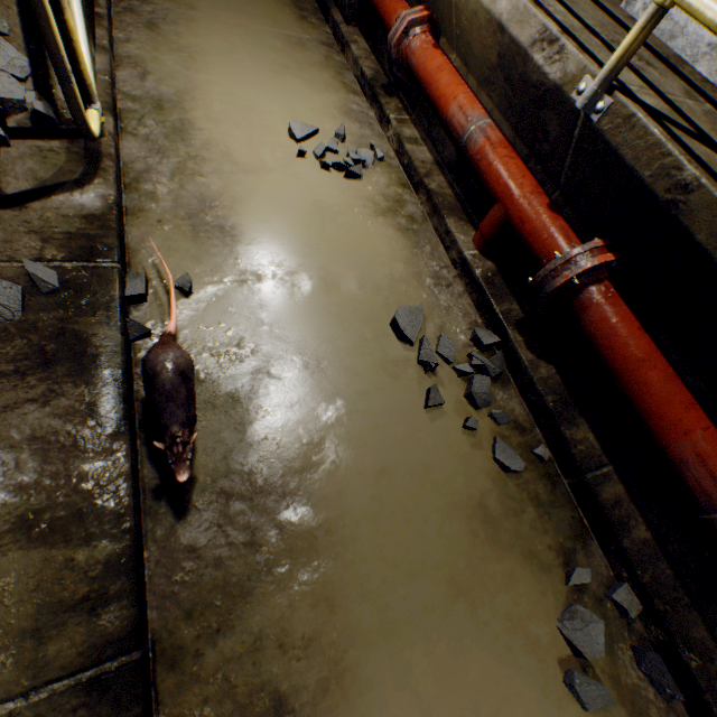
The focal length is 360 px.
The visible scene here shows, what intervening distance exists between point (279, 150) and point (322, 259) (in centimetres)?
87

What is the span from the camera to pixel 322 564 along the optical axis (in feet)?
3.92

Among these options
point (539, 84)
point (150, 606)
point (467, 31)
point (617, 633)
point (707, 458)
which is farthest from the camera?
point (467, 31)

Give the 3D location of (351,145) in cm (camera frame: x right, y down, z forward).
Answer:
(-5, -144, 242)

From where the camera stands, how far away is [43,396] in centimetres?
108

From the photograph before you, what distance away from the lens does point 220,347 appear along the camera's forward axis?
4.79 feet

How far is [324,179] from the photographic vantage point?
2.16 meters

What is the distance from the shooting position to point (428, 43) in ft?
7.34

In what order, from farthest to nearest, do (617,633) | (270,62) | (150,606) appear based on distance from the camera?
(270,62)
(617,633)
(150,606)

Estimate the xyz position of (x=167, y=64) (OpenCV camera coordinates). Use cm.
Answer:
(-121, -186, 227)

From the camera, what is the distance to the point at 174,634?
1.01 meters

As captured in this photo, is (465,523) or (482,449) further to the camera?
(482,449)

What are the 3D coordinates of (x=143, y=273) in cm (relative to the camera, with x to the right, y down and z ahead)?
(-87, -34, 146)

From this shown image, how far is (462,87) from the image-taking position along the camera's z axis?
2051 mm

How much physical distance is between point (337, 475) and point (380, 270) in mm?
1100

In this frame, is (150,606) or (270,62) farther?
(270,62)

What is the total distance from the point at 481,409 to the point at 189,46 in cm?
302

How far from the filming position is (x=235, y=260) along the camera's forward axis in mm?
1691

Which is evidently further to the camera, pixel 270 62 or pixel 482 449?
pixel 270 62

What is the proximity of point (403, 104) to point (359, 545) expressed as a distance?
287 centimetres

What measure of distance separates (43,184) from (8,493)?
3.95 ft

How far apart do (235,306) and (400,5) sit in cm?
249

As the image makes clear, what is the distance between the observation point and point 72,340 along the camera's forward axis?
3.89 feet
